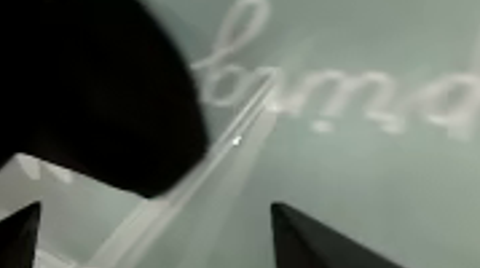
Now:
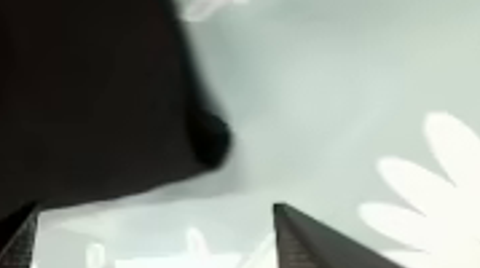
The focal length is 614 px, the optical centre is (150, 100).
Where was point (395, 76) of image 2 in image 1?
out of view
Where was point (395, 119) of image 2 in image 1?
out of view
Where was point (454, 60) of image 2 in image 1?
out of view
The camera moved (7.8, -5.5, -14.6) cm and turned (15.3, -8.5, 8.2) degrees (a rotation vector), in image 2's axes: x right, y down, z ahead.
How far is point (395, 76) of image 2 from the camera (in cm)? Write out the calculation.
Same point in image 1: out of view, so can't triangulate
Depth by eye ≈ 20.2 cm
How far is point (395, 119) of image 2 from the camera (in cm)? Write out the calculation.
Same point in image 1: out of view, so can't triangulate
Depth by eye ≈ 20.7 cm
